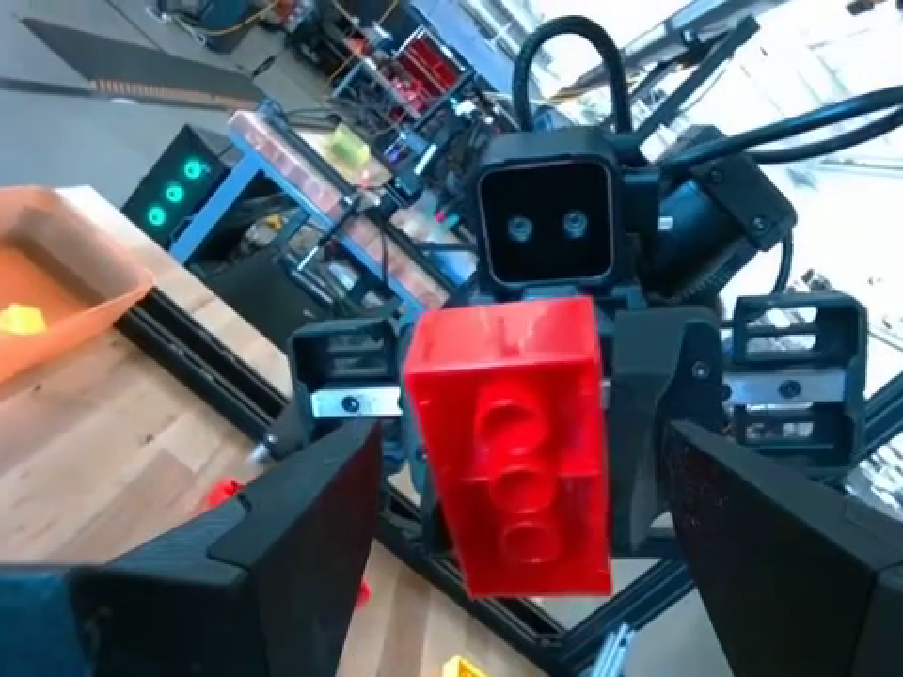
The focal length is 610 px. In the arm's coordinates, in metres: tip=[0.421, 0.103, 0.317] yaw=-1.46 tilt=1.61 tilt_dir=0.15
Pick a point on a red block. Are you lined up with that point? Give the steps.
Red block: pixel (501, 367)
Going straight down, the gripper lands at: (534, 450)
Gap right in the image ≈ -0.017 m
Gap up in the image ≈ -0.004 m
Image right, in the arm's axes = (cos(yaw), sin(yaw)) = (cos(-1.46), sin(-1.46)) = (0.111, -0.994)
Image up, in the arm's axes = (-sin(yaw), cos(yaw)) = (0.994, 0.111)
Move = gap right × image right + gap up × image up = -0.017 × (0.111, -0.994) + (-0.004) × (0.994, 0.111) = (-0.006, 0.016) m
Target = tip + move = (0.421, 0.103) + (-0.006, 0.016) = (0.415, 0.119) m
Distance to move = √((-0.006)² + 0.016²) = 0.017 m
Lined up (within 0.02 m)? 0.017 < 0.02, so yes
